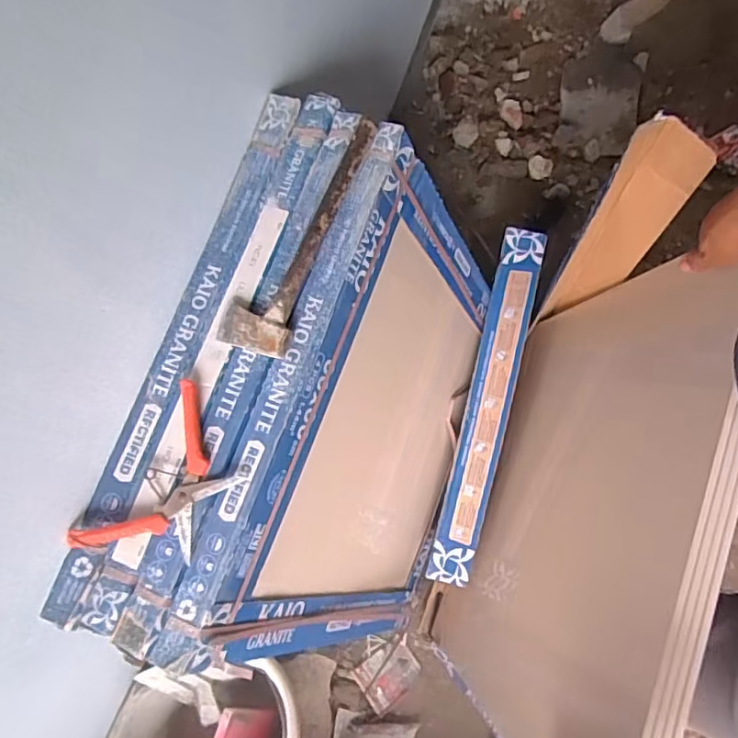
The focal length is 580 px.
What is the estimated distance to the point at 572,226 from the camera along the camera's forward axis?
1.192 metres

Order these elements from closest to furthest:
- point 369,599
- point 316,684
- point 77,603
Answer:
point 77,603 → point 369,599 → point 316,684

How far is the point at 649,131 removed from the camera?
0.601m

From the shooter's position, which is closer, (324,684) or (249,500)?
(249,500)

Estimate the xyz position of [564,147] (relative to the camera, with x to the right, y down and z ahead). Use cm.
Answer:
(41.4, -47.1, 123.4)

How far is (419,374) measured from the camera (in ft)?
3.469

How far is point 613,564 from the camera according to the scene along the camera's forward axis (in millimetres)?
906

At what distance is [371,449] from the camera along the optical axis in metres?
1.038

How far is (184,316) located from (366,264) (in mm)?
205

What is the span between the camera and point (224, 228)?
63.6 cm

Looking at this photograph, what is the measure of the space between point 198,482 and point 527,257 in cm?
65.2

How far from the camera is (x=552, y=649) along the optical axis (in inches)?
35.40

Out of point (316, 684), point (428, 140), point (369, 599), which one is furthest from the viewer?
point (428, 140)

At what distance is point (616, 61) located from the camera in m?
1.278

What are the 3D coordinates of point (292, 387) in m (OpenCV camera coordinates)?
(-0.079, 0.019, 0.597)

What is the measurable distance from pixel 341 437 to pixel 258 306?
458 mm

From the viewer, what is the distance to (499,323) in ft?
3.154

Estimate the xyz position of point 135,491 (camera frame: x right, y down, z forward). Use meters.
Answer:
(-0.233, 0.122, 0.579)

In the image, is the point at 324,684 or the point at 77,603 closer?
the point at 77,603

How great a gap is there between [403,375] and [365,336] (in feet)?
0.326

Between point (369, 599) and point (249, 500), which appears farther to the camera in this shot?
point (369, 599)

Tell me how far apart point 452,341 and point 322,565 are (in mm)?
449

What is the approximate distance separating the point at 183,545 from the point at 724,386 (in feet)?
2.552
